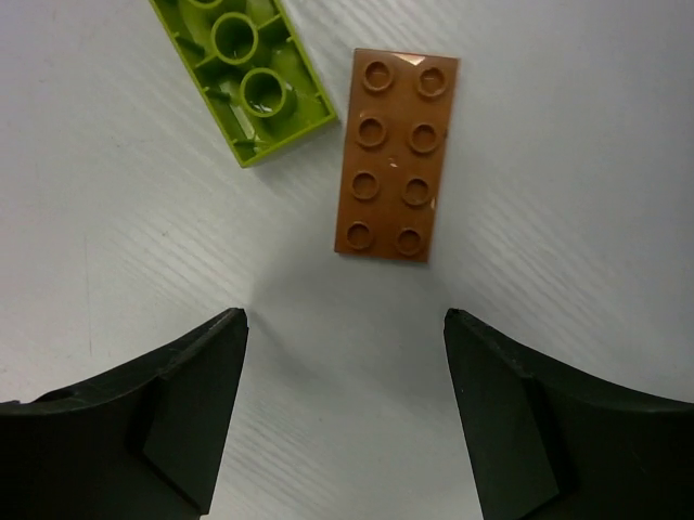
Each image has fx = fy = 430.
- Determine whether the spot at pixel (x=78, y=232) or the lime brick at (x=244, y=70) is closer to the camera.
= lime brick at (x=244, y=70)
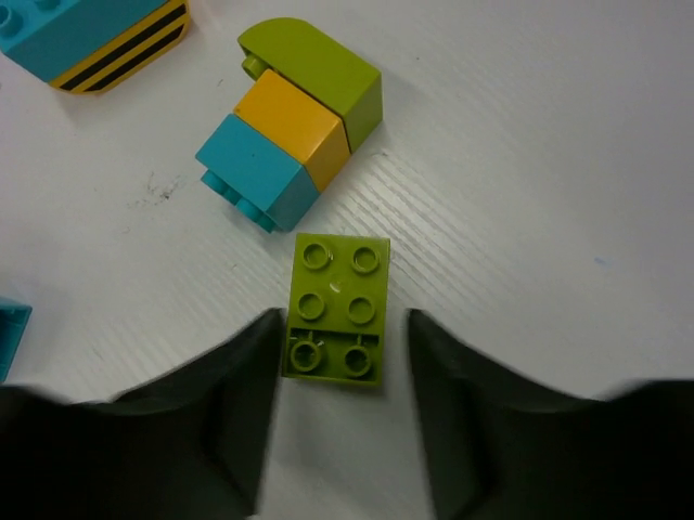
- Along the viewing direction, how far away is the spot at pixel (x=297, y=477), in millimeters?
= 148
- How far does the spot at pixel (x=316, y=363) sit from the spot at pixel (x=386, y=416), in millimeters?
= 36
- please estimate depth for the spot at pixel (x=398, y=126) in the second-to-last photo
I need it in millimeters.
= 132
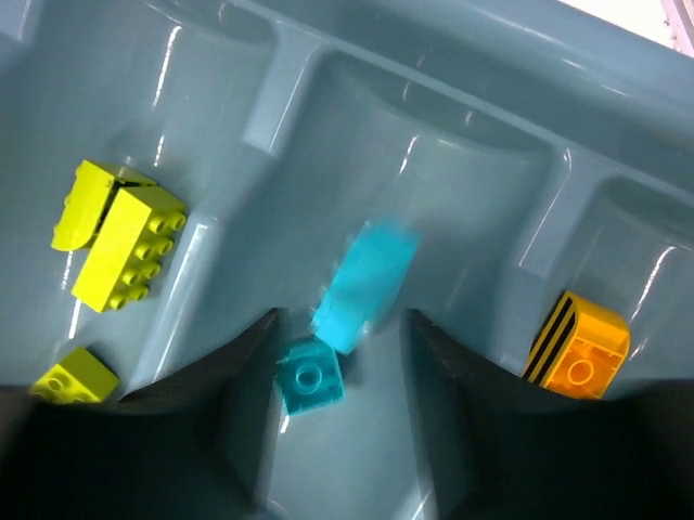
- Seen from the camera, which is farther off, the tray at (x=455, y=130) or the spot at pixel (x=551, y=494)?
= tray at (x=455, y=130)
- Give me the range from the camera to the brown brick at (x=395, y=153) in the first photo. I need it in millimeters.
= 134
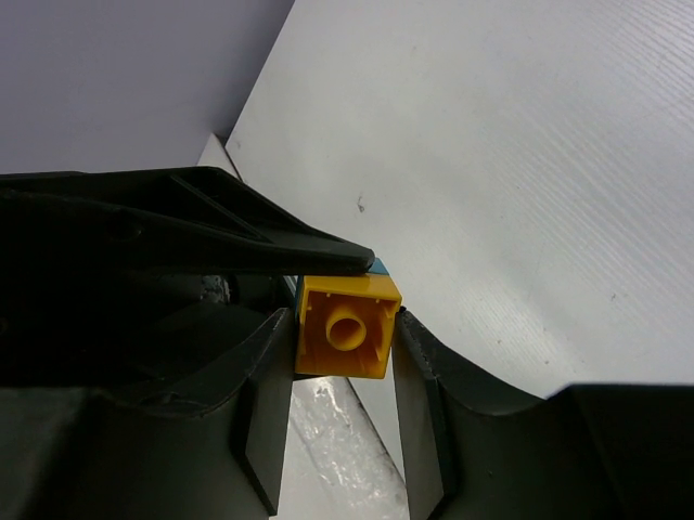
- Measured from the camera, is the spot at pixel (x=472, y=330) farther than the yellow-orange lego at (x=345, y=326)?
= yep
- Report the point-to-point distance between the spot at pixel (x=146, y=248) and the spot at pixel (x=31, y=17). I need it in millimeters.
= 524
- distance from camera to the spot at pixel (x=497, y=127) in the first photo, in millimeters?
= 136
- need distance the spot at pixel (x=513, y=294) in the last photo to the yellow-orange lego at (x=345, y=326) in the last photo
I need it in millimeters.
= 239
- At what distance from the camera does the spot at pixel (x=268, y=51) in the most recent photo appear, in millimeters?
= 625
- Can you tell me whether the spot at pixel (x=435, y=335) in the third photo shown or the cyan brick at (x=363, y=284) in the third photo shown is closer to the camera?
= spot at pixel (x=435, y=335) in the third photo shown
